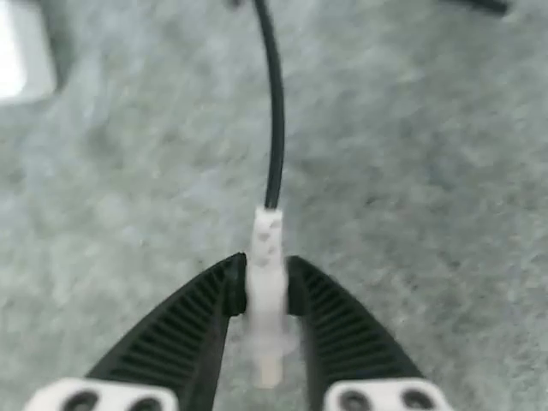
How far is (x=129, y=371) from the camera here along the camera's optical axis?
0.268 feet

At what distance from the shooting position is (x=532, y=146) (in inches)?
6.19

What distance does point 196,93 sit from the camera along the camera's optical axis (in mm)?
149

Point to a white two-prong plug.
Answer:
(265,233)

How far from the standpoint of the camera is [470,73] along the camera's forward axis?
15.1 cm

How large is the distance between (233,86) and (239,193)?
0.042m

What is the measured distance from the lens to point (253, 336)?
0.126 meters

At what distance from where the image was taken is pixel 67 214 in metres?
0.156

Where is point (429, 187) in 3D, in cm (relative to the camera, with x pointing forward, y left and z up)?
(15.9, -6.5, 0.6)

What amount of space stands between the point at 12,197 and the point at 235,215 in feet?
0.289

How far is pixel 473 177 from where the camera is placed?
159mm

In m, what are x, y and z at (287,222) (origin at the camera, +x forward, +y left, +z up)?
(0.159, -0.007, -0.009)

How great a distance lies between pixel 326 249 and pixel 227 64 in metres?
0.084

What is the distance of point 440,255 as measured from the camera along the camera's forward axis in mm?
164

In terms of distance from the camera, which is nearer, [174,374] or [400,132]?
[174,374]

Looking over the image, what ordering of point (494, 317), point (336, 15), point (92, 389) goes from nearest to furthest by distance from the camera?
point (92, 389) < point (336, 15) < point (494, 317)

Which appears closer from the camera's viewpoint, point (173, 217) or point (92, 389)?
point (92, 389)

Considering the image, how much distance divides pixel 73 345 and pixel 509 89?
20.7cm
